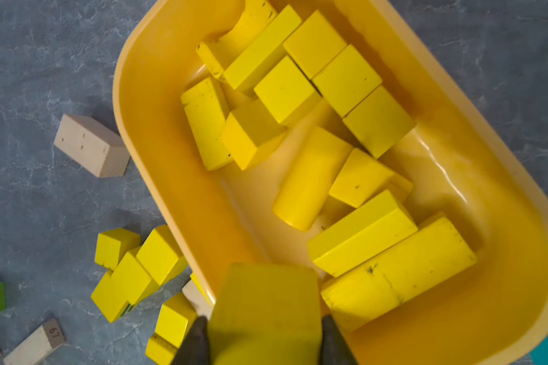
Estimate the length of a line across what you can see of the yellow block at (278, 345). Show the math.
Physical size ≈ 2.8 cm
Edges: (209, 342), (319, 347)
Size in the image = √((319 − 209)² + (347 − 342)²) = 110 px
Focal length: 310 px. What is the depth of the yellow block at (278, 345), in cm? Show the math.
Depth = focal length × physical size / size in the image = 310 × 2.8 / 110 = 7.9 cm
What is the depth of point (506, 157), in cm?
13.2
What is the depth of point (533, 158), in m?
0.183
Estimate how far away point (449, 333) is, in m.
0.164
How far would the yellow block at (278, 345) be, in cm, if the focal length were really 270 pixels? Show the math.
Depth = focal length × physical size / size in the image = 270 × 2.8 / 110 = 6.9 cm
